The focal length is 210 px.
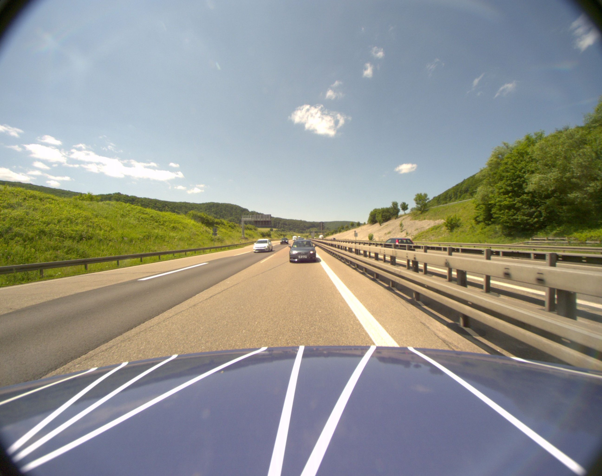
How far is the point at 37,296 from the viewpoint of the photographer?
7.06 metres

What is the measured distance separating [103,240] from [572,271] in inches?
992

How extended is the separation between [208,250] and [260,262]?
1572cm

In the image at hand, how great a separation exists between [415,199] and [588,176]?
159ft

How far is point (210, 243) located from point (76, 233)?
65.9 ft

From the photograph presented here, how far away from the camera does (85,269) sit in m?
11.8

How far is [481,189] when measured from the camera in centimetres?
2819

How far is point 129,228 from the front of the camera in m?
23.2

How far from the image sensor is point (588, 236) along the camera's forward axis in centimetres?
1659

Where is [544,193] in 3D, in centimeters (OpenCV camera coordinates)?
(2308, -449, 2015)

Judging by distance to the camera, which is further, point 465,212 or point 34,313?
point 465,212

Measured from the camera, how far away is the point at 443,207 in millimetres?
55157

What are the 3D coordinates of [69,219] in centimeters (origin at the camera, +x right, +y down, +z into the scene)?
(-1886, -167, 1711)

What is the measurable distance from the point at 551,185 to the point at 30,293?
1312 inches

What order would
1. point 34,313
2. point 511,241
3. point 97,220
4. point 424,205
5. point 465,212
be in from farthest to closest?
point 424,205 → point 465,212 → point 511,241 → point 97,220 → point 34,313

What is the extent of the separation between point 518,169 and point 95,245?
4010 centimetres

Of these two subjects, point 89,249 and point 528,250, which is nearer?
point 89,249

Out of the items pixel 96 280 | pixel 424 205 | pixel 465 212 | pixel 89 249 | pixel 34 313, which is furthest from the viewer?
pixel 424 205

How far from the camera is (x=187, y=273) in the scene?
433 inches

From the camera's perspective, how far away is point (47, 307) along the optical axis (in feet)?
18.9

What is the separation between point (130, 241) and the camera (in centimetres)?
2012

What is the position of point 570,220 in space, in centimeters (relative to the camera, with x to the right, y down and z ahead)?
(2410, -177, 1901)

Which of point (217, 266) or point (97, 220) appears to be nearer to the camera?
point (217, 266)
